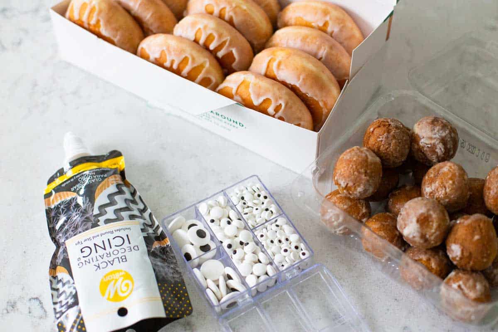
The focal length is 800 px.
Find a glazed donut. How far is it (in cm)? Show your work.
Location: (266, 98)
Edges: (225, 79), (311, 119)
Apparent size = √((311 - 225)² + (119 - 79)²) = 95 px
Actual size ≈ 8.8 cm
Depth = focal length × actual size / apparent size = 800 × 8.8 / 95 = 74.1 cm
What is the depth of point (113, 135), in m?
0.818
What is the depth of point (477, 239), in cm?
60.3
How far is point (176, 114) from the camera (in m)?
0.833
